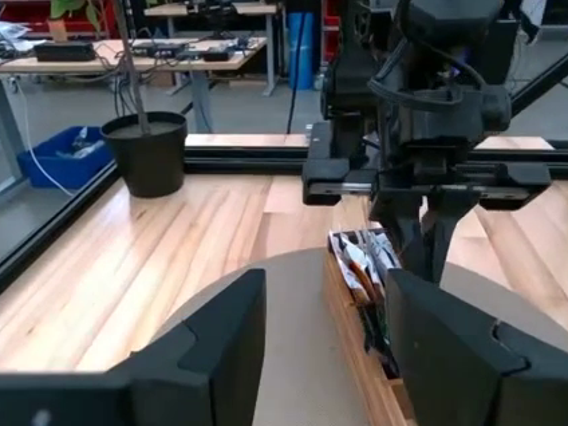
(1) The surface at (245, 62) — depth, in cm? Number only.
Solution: 185.7
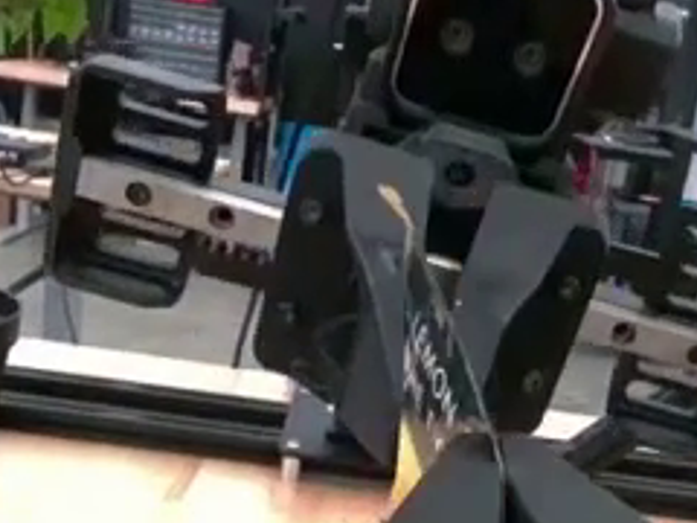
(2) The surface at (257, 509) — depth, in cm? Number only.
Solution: 58.5
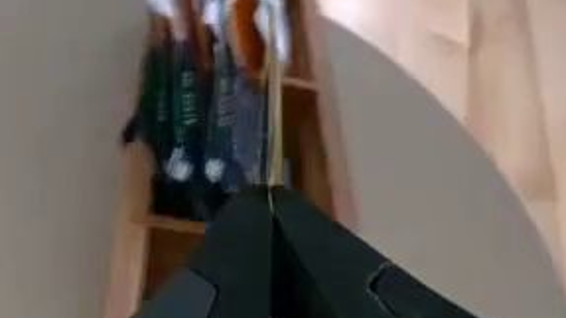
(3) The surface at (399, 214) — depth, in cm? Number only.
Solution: 29.6
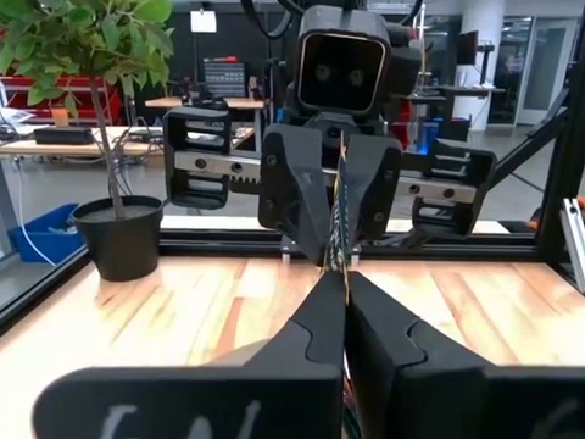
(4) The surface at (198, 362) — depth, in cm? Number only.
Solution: 40.7
